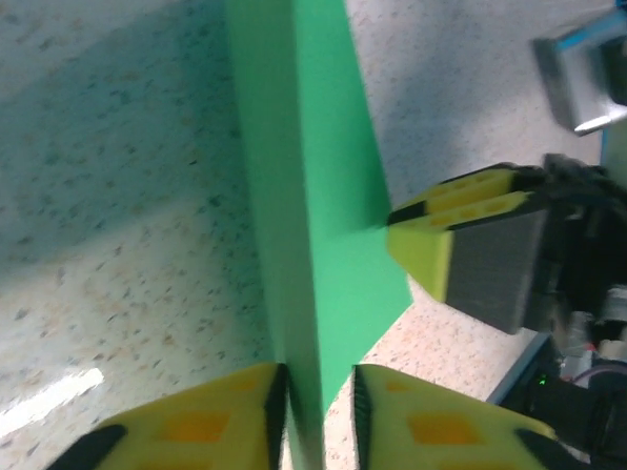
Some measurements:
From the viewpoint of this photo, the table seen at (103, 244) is 125 mm away.
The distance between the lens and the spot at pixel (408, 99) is 224 mm.
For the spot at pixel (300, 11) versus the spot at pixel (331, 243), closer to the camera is the spot at pixel (300, 11).
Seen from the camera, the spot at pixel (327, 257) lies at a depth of 197 mm.
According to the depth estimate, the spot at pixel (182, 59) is 134 mm from the camera.
